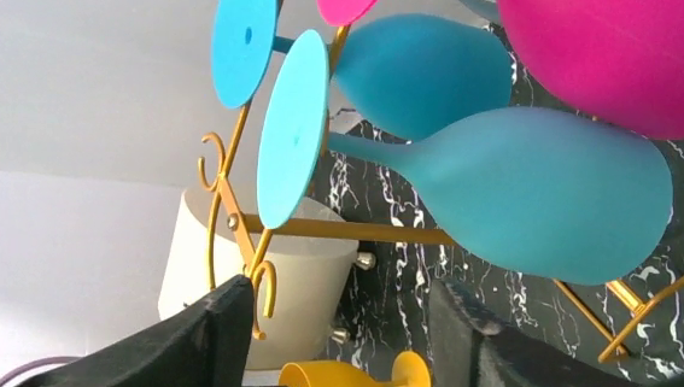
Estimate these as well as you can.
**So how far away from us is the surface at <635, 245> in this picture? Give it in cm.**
22.3

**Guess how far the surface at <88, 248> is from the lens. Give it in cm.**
88.5

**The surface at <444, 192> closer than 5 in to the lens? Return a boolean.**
false

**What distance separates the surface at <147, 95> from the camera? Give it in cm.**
71.3

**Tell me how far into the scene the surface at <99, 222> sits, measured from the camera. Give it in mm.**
909

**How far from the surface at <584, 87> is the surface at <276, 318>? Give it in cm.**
50.4

